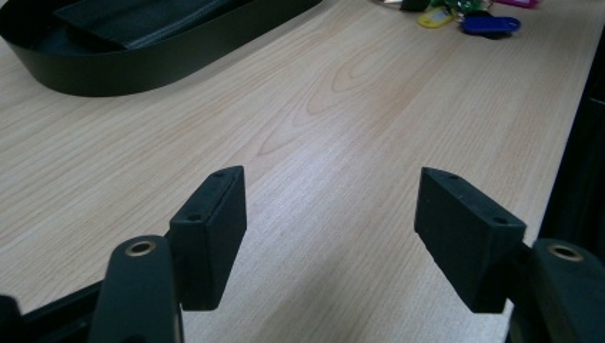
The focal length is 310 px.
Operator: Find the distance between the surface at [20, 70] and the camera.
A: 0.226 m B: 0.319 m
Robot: A
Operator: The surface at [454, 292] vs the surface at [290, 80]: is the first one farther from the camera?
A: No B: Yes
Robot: A
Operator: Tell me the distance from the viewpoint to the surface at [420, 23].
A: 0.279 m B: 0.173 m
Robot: A
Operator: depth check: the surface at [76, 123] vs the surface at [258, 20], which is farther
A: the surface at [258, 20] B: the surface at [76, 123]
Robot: A
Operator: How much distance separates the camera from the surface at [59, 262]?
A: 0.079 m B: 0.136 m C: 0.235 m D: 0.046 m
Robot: B
